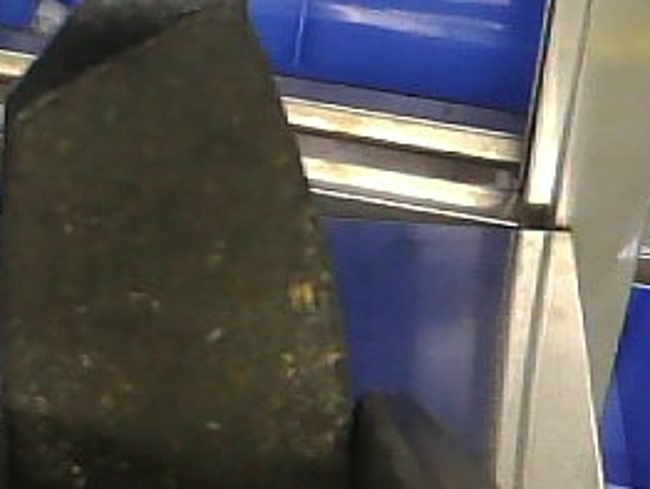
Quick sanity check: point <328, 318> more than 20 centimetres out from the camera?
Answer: No.
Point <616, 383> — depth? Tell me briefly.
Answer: The range from the camera to point <616, 383> is 133.6 centimetres.
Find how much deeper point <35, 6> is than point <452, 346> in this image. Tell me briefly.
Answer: Relative to point <452, 346>, point <35, 6> is further back by 12.8 centimetres.
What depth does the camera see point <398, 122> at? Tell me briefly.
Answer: Point <398, 122> sits 72.7 centimetres from the camera.
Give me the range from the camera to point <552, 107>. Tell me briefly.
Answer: Along the camera's viewing axis, point <552, 107> is 65.2 centimetres out.
